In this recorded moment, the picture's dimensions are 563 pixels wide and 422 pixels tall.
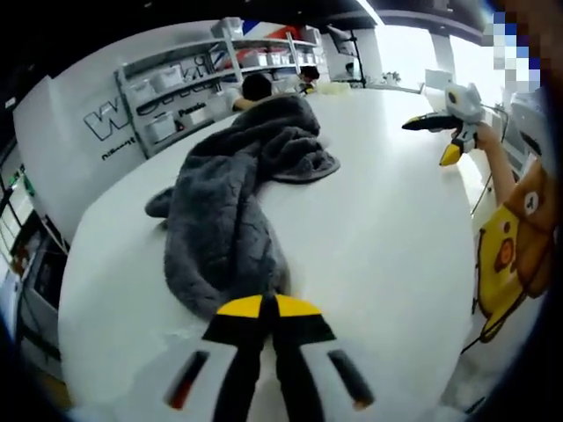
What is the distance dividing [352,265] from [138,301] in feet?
0.809

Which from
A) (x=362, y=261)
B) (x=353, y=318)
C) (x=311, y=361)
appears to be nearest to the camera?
(x=311, y=361)

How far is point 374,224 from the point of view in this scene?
0.186 m

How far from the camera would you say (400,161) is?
281 millimetres

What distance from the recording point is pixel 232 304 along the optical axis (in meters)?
0.096

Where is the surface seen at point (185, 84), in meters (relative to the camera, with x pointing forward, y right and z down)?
(1.566, -1.080, -1.472)

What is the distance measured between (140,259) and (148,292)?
0.075 metres

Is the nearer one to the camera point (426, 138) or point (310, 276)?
point (310, 276)

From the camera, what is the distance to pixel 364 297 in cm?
12.8

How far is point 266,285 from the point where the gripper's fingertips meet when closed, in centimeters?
0.8

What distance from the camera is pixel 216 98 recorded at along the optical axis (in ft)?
5.396

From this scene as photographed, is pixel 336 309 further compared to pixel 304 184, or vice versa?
pixel 304 184

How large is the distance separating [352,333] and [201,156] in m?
0.305

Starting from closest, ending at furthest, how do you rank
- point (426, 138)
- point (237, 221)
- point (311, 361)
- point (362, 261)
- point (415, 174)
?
point (311, 361) → point (362, 261) → point (237, 221) → point (415, 174) → point (426, 138)

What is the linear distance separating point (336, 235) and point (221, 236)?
0.116 m

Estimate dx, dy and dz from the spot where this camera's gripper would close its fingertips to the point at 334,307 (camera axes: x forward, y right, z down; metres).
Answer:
(0.005, 0.047, 0.025)

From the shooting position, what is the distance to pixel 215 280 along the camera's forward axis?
0.139 metres

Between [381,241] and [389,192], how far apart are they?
93mm

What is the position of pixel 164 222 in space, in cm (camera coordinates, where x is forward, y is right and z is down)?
(28.0, -19.8, 1.8)

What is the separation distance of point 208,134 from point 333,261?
0.889 m

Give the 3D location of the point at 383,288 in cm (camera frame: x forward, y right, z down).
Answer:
(12.9, 8.8, 6.5)

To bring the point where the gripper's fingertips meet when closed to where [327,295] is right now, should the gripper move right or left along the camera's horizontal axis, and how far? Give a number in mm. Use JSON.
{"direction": "right", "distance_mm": 43}

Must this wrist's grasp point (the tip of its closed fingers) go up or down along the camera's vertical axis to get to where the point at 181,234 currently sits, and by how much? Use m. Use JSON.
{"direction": "up", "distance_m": 0.027}

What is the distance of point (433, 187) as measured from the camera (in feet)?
0.679

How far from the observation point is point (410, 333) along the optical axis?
0.091 m

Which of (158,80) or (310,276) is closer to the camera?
(310,276)

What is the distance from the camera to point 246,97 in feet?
4.153
